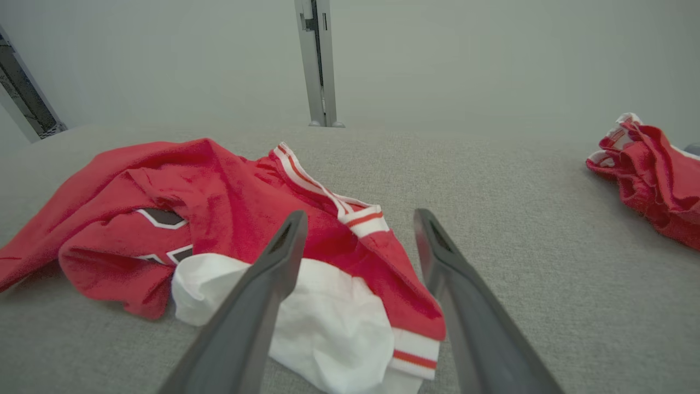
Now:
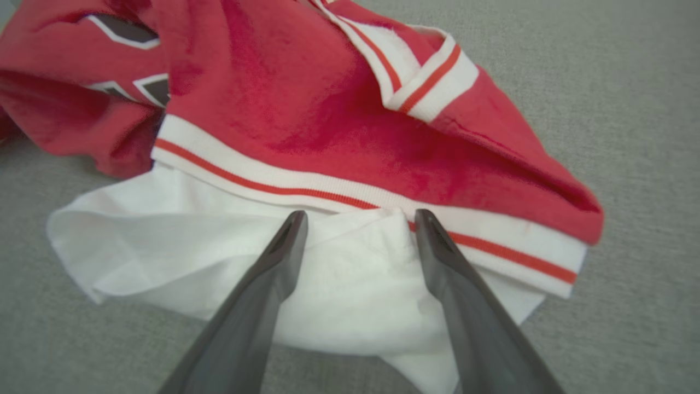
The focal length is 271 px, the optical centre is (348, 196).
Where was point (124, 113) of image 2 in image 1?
[155, 272]
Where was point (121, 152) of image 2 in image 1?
[149, 299]
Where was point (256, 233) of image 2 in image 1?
hidden
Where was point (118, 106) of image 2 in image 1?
[150, 266]
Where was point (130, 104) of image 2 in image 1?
[159, 266]
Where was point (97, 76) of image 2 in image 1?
[143, 251]
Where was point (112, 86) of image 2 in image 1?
[152, 257]
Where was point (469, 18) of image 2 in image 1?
[394, 178]
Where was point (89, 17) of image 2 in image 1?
[139, 210]
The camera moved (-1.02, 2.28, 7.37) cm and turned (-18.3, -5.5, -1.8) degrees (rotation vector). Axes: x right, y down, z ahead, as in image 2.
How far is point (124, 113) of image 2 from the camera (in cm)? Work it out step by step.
In image 1: (155, 272)
Lens distortion: small
Without the rotation = (155, 272) rotated by (18.3, 5.5, 1.8) degrees = (196, 177)
Shift in x = 196 - 124 = 72 px
Pixels from centre = 196 - 348 = -152 px
Depth = (focal length · move right - pixels from centre · move ahead) / shift = (271 · (-1.02) - (-152) · 7.37) / 72 = (-276.42 - (-1120.24)) / 72 = 843.82 / 72 = 11.7 cm
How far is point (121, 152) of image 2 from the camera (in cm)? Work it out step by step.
In image 1: (149, 299)
Lens distortion: small
Without the rotation = (149, 299) rotated by (18.3, 5.5, 1.8) degrees = (195, 200)
Shift in x = 195 - 121 = 74 px
Pixels from centre = 195 - 348 = -153 px
Depth = (focal length · move right - pixels from centre · move ahead) / shift = (271 · (-1.02) - (-153) · 7.37) / 74 = (-276.42 - (-1127.61)) / 74 = 851.19 / 74 = 11.5 cm
